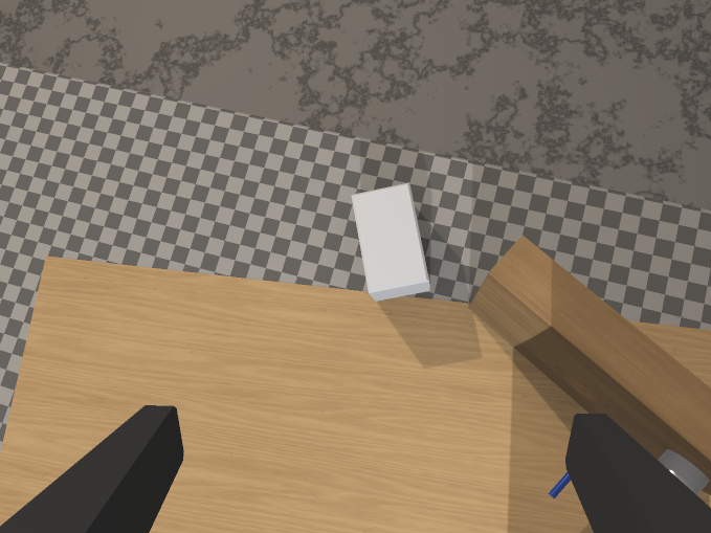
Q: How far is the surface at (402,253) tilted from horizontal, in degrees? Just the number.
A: 0
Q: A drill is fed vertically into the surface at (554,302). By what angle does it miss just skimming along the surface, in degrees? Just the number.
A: 90
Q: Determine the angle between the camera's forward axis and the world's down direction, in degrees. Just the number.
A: 14
